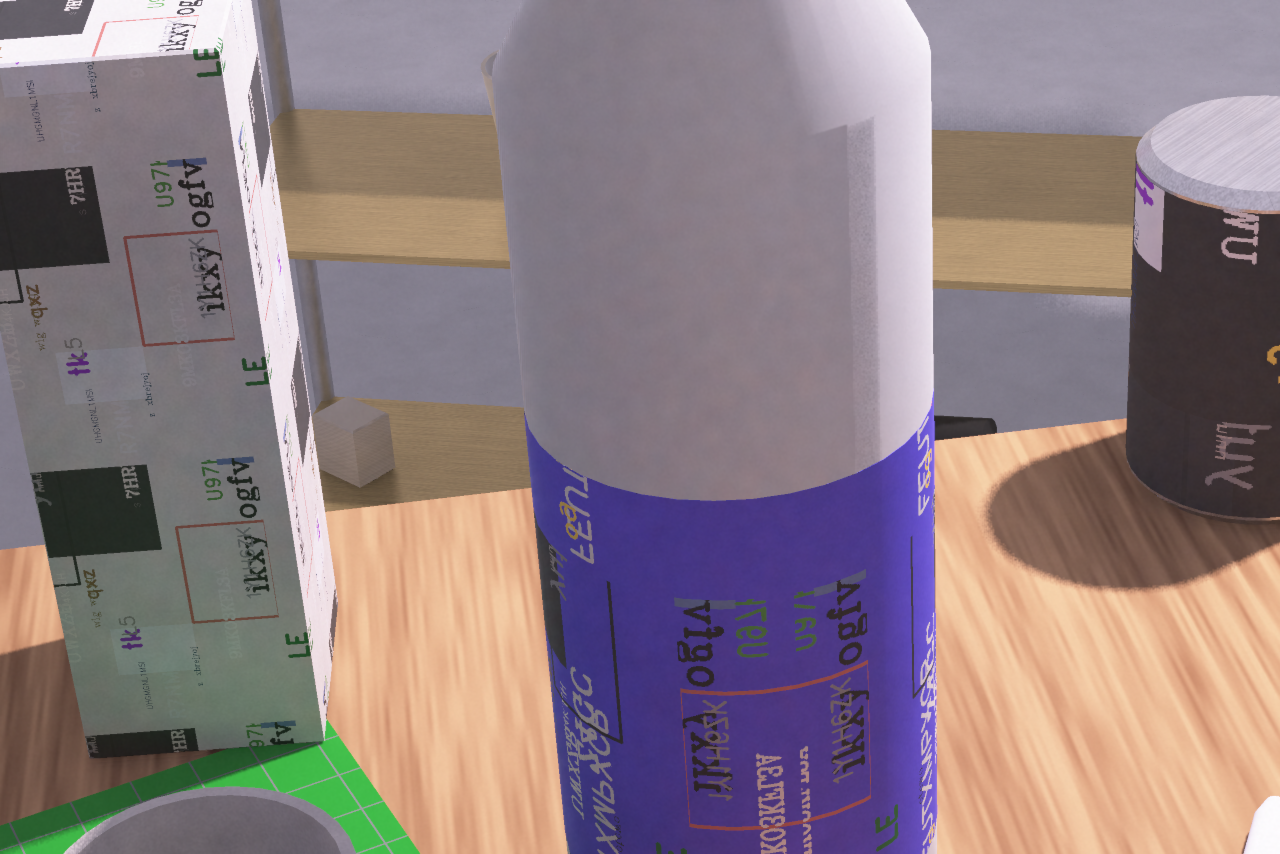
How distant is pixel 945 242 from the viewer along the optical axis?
1727 millimetres

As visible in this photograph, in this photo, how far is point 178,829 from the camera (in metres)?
0.577

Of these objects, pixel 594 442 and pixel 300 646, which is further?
pixel 300 646

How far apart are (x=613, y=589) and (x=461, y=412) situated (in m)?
1.518

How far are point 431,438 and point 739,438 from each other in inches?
59.80

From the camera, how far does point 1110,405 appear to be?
8.243 feet

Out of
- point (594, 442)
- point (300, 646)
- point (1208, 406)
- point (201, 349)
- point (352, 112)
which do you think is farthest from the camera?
point (352, 112)

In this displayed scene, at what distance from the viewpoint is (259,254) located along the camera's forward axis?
675 mm

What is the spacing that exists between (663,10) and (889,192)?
0.059m

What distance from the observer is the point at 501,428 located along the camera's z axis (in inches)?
80.56

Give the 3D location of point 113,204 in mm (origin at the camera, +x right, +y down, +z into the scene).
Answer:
(-128, -54, 650)

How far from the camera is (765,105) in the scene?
500 mm

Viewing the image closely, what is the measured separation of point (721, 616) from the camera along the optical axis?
21.77 inches

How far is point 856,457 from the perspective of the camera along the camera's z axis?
1.780ft

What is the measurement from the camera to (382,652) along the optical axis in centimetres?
77.1

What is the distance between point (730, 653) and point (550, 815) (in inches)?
6.30

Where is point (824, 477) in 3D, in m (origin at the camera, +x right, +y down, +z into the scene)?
(0.037, 0.010, 0.540)

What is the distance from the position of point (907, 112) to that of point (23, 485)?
2092 millimetres

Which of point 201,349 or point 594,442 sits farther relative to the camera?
point 201,349

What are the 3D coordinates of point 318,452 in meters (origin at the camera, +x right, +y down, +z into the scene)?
(-0.240, 0.019, 2.000)

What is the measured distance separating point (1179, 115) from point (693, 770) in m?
0.310

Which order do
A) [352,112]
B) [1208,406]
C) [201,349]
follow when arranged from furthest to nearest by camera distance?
[352,112]
[1208,406]
[201,349]
